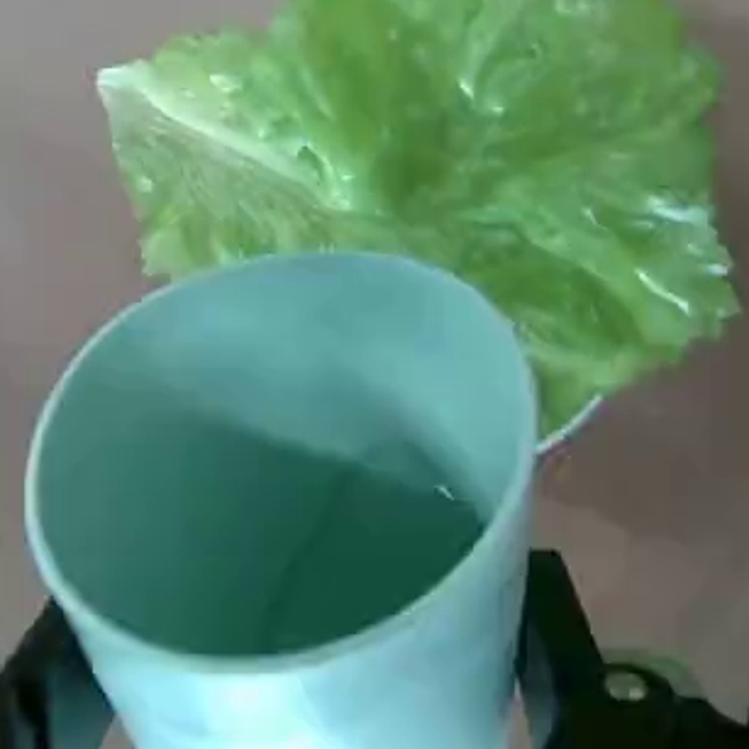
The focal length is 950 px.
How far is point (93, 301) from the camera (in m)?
0.348
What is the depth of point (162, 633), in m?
0.148
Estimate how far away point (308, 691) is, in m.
0.100
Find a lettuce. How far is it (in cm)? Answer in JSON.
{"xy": [481, 108], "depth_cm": 20.5}
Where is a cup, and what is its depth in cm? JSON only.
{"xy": [281, 462], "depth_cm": 16.2}
